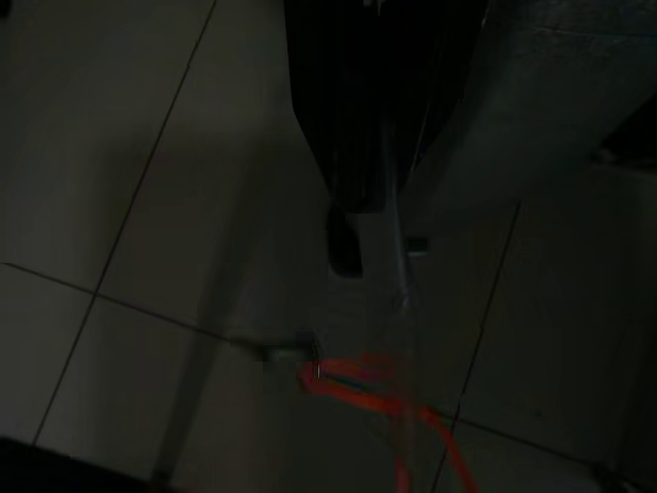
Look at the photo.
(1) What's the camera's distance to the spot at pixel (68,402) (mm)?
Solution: about 652 millimetres
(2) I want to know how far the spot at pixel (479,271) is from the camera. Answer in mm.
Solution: about 642 millimetres
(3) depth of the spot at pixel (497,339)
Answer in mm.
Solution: about 634 millimetres
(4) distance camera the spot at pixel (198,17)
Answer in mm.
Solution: about 711 millimetres
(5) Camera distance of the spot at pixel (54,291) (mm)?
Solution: about 667 millimetres
